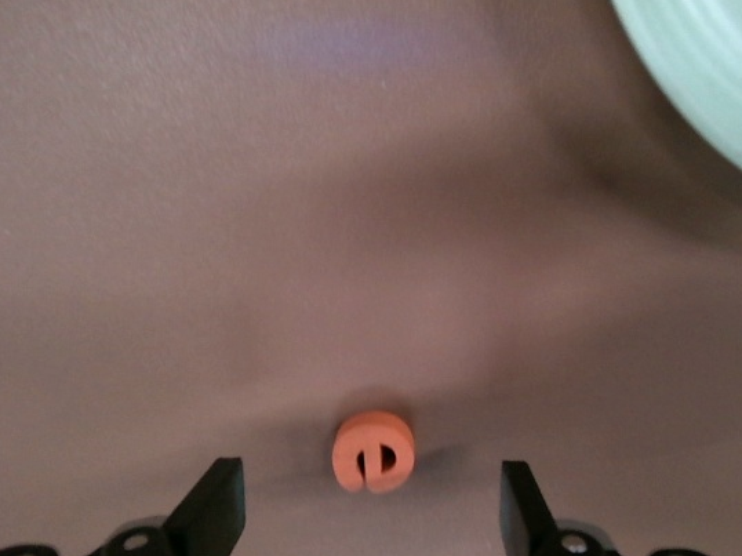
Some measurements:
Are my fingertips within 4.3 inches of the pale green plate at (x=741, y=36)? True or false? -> false
